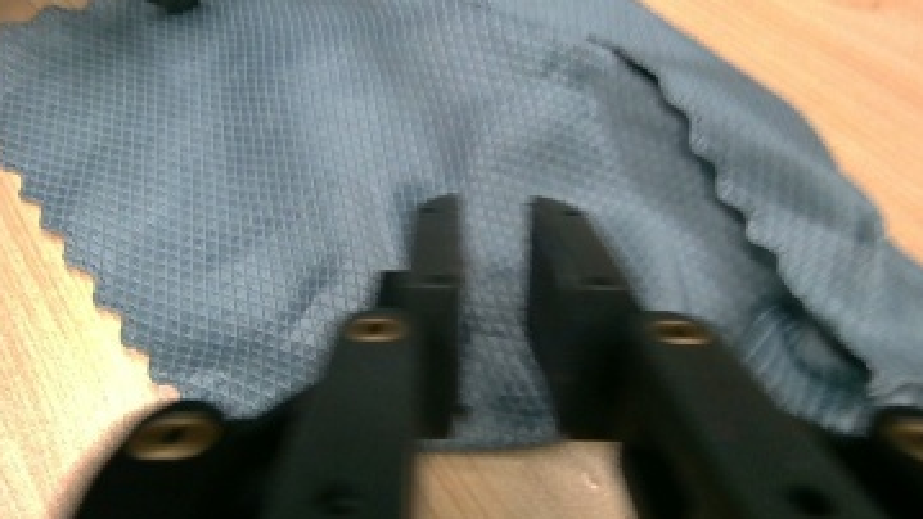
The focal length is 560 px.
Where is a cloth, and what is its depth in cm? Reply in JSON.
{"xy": [407, 62], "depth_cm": 15.3}
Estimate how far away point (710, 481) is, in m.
0.049
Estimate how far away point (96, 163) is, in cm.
15.0
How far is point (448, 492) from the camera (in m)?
0.114
